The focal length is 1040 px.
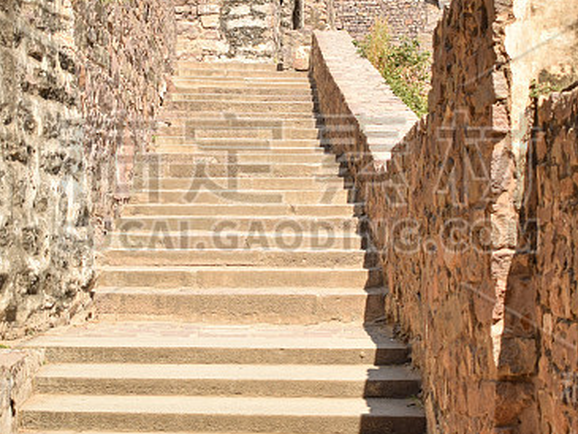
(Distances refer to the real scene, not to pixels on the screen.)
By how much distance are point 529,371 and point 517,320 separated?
20 cm

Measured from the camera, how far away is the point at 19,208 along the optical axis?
6.53 m

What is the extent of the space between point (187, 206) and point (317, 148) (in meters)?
1.89

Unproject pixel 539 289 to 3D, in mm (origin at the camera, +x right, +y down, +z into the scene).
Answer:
(939, 269, 3919)

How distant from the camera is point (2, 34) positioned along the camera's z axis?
634 cm

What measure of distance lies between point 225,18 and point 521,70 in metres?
11.6

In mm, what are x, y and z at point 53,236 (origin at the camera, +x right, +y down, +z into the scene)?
(-1592, 132, 7043)

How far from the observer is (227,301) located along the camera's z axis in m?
7.58

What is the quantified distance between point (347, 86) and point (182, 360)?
4854 mm

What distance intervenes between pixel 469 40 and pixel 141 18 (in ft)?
21.9

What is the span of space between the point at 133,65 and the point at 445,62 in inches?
213

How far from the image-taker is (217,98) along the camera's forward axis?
39.6 ft

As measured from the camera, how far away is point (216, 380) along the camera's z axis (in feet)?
20.1

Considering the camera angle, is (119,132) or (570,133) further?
(119,132)

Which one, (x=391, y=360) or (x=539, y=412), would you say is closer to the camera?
(x=539, y=412)

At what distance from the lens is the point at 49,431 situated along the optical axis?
5732mm

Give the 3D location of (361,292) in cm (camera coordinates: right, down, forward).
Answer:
(53, 55, 760)

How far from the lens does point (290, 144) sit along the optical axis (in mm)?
10731

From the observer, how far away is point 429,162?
5.49 meters

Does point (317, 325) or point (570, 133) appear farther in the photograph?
point (317, 325)

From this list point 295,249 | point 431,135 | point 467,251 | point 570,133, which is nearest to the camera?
point 570,133

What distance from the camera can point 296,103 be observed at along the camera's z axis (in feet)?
40.1

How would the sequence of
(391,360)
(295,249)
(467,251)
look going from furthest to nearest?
(295,249), (391,360), (467,251)
